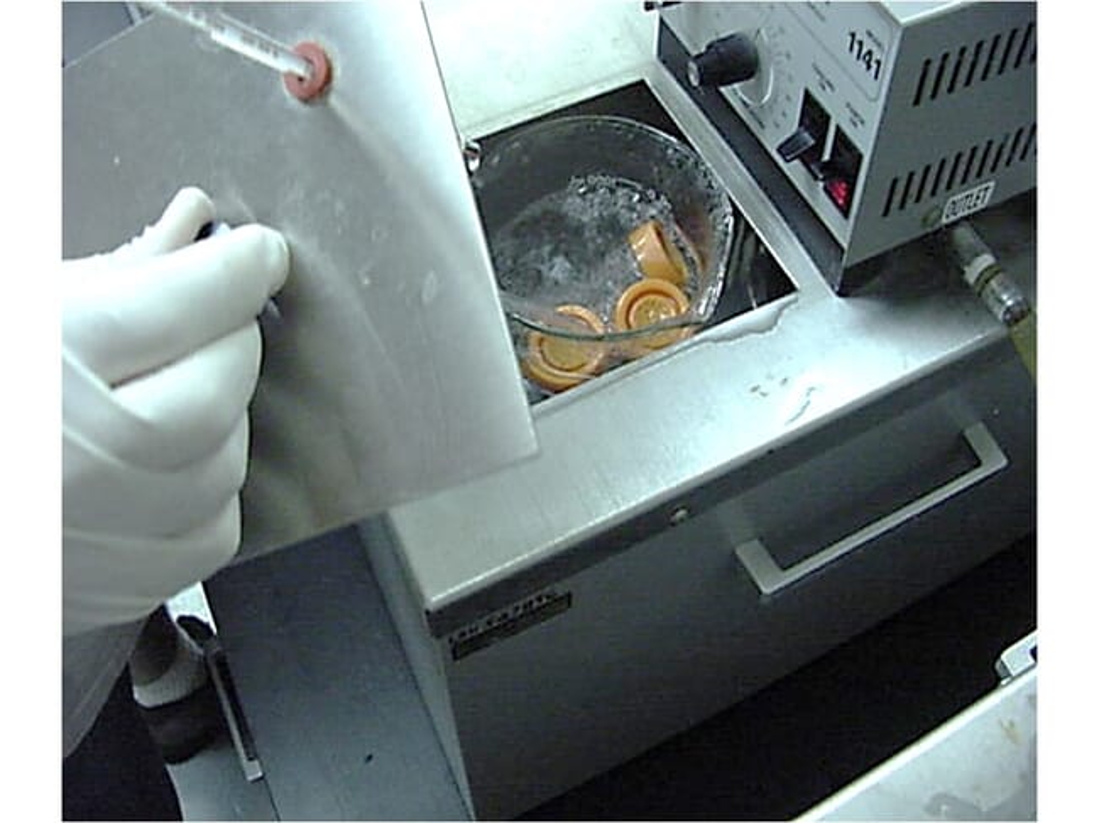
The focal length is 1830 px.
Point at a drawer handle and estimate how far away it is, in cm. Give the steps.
Pixel: (876, 528)
Opposite edges: (754, 582), (1001, 453)
Apparent size = sqrt((1001 - 754)^2 + (582 - 453)^2) = 279 px
Physical size: about 12.1 cm
Distance from the camera = focal length * physical size / apparent size = 1830 * 12.1 / 279 = 79.4 cm
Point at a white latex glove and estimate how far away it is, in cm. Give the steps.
Pixel: (159, 408)
Opposite edges: (119, 621), (200, 191)
Apparent size = sqrt((200 - 119)^2 + (621 - 191)^2) = 438 px
Physical size: about 14.2 cm
Distance from the camera = focal length * physical size / apparent size = 1830 * 14.2 / 438 = 59.3 cm
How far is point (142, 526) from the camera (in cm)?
59.7
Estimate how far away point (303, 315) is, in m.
0.62
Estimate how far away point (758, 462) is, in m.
0.70
